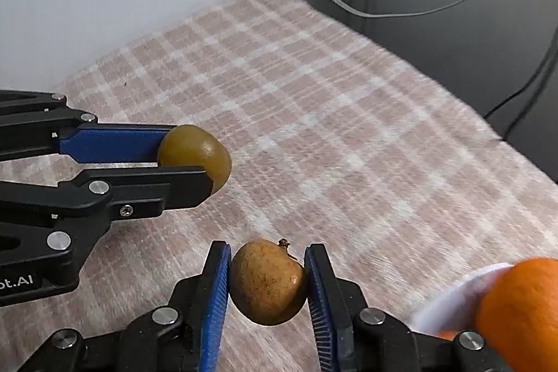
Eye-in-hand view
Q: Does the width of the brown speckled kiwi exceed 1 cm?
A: Yes
